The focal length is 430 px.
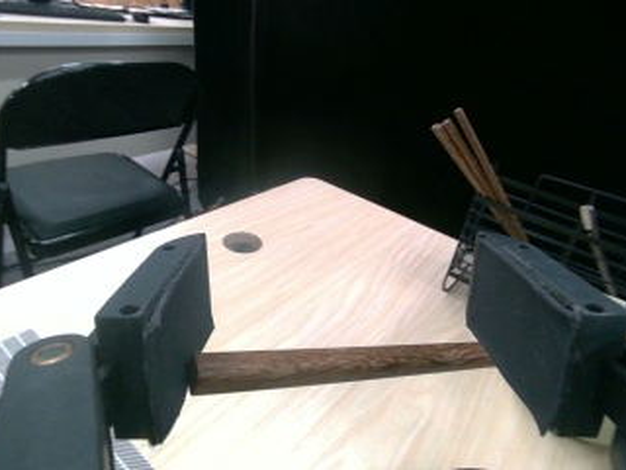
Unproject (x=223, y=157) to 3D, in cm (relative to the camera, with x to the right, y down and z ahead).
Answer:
(-34.7, -30.1, 164.2)

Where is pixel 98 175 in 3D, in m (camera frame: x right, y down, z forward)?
(-0.575, -0.160, 1.117)

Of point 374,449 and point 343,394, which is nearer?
point 374,449

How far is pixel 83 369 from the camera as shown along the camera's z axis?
5.9 cm

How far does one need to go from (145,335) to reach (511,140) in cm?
116.2

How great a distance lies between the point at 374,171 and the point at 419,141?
0.190m

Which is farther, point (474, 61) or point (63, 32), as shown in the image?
point (63, 32)

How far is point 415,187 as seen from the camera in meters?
1.294

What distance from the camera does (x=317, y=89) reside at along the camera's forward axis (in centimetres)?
141.8

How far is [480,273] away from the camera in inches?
3.88

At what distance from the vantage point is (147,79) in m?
0.868

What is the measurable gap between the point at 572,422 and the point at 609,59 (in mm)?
1085

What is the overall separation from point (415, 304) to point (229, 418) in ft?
0.817

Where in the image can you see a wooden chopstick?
[335,365]

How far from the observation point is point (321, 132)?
146.8 cm

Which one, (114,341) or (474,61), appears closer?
(114,341)

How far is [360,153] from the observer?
139.2 cm

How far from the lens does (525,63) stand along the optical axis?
3.286 ft
